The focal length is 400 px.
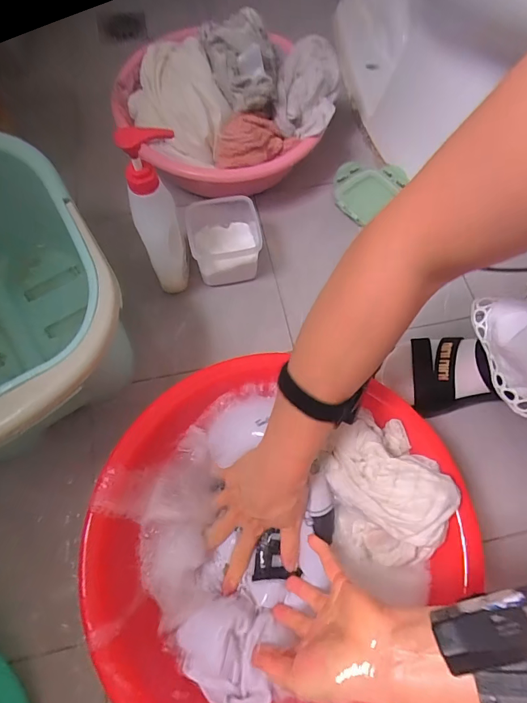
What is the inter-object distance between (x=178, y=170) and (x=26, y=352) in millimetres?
334

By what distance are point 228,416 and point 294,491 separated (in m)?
0.11

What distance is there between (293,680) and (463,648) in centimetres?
14.3

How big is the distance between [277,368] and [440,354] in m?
0.22

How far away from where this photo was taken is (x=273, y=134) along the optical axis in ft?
1.91

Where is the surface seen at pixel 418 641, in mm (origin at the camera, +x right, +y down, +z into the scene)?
(106, 198, 273)

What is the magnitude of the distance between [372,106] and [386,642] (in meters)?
0.89

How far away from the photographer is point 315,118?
591mm

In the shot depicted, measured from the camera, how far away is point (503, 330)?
0.27 metres

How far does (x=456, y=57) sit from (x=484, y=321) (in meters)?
0.44

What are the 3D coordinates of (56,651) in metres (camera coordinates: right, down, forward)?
(-0.229, 0.333, 0.444)

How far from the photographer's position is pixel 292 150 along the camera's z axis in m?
0.60

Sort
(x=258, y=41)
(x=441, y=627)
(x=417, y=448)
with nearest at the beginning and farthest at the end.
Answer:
(x=441, y=627)
(x=417, y=448)
(x=258, y=41)

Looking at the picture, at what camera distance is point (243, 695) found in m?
0.38

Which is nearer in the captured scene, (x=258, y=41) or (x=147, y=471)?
(x=147, y=471)

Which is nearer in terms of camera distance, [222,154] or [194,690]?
[194,690]

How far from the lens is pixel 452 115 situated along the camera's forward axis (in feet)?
2.23

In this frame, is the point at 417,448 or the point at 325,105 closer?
the point at 417,448

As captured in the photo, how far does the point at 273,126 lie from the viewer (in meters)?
0.58

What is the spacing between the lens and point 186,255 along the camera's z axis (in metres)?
0.57

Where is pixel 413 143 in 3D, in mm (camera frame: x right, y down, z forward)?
(333, -461, 885)

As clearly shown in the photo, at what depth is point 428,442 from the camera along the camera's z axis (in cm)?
42.9

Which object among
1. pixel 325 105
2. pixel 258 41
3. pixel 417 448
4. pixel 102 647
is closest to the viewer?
pixel 102 647
